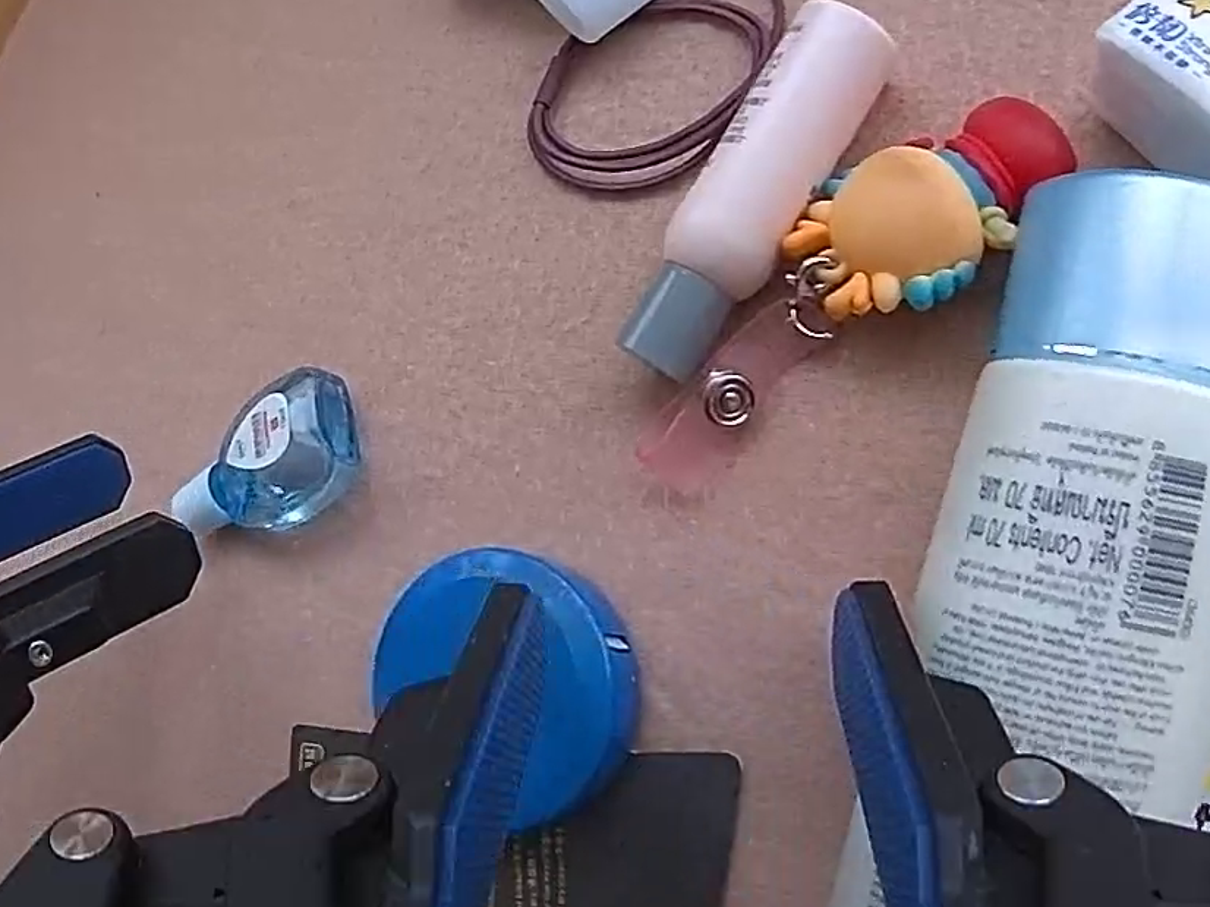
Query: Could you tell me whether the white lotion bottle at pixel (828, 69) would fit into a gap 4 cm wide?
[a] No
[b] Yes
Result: [b] Yes
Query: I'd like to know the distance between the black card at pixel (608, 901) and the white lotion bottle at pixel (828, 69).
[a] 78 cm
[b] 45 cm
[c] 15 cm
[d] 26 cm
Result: [c] 15 cm
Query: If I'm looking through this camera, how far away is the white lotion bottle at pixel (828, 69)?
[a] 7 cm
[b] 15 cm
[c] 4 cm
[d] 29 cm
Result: [b] 15 cm
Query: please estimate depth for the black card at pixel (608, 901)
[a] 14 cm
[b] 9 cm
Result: [a] 14 cm
